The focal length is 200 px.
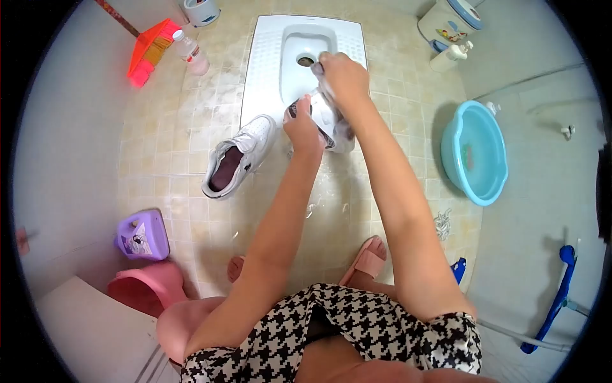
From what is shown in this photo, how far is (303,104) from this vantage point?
0.303m

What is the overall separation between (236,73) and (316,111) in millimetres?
425

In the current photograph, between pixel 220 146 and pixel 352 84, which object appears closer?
pixel 352 84

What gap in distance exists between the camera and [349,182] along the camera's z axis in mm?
615

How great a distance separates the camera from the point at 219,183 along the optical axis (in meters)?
0.501

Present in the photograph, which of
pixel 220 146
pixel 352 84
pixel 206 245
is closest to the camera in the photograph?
pixel 352 84

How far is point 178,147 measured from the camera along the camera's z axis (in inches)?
20.37

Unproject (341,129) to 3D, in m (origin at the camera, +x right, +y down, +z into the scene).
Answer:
(0.052, -0.116, 0.336)

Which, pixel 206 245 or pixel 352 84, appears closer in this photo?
pixel 352 84

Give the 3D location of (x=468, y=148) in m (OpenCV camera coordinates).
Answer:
(0.623, -0.182, 0.576)

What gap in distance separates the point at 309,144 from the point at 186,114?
19.28 inches

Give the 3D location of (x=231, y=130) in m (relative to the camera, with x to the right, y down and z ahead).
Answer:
(-0.248, -0.195, 0.544)

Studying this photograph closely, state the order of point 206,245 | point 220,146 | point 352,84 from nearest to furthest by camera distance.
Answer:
1. point 352,84
2. point 220,146
3. point 206,245

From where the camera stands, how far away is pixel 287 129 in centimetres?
32.9

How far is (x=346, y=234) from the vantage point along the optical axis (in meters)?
0.613

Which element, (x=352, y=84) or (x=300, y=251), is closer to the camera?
(x=352, y=84)

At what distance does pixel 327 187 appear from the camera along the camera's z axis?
595 mm

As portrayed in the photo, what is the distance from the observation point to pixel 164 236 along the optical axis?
0.509m

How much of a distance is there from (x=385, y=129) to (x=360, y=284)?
0.466 metres

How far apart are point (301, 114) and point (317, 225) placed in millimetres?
367

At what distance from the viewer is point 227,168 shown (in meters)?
0.507

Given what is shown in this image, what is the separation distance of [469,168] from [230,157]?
844 millimetres

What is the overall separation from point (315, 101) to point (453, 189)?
0.680 metres
